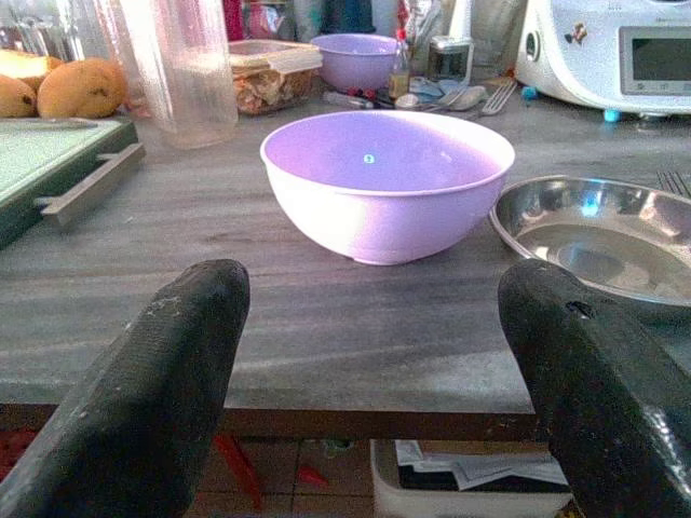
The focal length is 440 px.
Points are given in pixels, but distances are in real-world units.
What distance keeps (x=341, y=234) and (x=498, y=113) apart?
0.404 m

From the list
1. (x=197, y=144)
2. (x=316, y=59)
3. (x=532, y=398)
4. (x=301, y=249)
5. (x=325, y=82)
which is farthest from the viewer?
(x=325, y=82)

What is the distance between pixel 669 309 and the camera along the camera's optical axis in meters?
0.186

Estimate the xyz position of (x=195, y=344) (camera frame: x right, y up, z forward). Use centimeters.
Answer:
(-2.4, -1.4, 6.8)

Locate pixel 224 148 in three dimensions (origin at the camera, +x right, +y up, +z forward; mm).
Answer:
(-122, 107, 427)

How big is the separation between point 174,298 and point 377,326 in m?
0.145

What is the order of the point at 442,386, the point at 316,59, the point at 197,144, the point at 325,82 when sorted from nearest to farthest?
the point at 442,386 → the point at 197,144 → the point at 316,59 → the point at 325,82

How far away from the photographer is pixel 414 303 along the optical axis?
0.223 meters

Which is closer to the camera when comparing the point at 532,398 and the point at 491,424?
the point at 532,398

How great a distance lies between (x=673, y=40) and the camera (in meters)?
0.490

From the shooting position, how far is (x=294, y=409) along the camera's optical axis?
0.611 feet

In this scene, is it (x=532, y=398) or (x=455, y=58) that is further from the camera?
(x=455, y=58)

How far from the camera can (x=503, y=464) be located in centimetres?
62.9

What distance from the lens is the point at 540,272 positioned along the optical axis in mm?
89

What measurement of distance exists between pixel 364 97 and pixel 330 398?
1.523 feet

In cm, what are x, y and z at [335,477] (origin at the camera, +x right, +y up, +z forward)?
(-2.6, -44.1, 87.3)

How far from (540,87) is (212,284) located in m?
0.599

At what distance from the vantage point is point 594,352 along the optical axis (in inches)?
2.54

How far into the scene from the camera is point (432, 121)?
0.291 meters

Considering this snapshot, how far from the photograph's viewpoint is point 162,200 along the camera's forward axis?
1.079 feet

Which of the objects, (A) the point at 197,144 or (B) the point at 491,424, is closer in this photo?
(B) the point at 491,424

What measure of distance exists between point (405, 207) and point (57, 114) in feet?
1.446

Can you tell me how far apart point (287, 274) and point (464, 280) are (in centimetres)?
9.8
